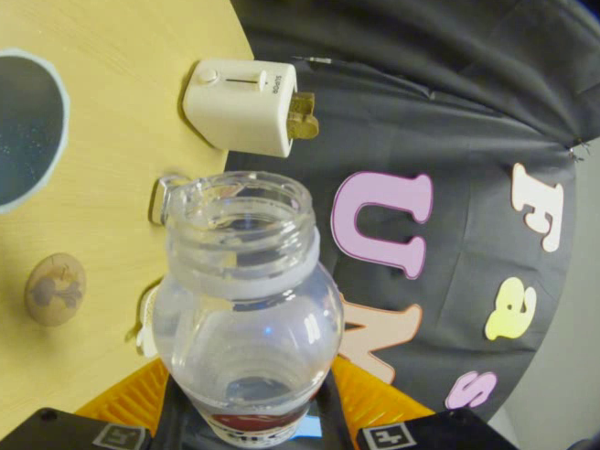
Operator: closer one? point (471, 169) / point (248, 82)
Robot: point (248, 82)
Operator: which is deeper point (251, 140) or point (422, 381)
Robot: point (422, 381)
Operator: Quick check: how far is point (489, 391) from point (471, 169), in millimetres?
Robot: 952 mm
